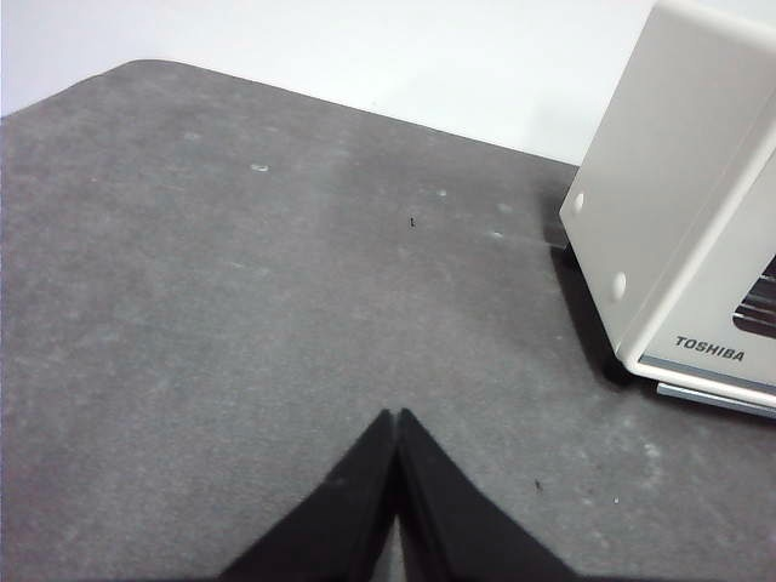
planar TCP move to the cream boxy TOSHIBA toaster oven at [669, 209]: Right: 15 cm, up: 1 cm
jaw tips to the cream boxy TOSHIBA toaster oven at [669, 209] forward along the tool axis: 20 cm
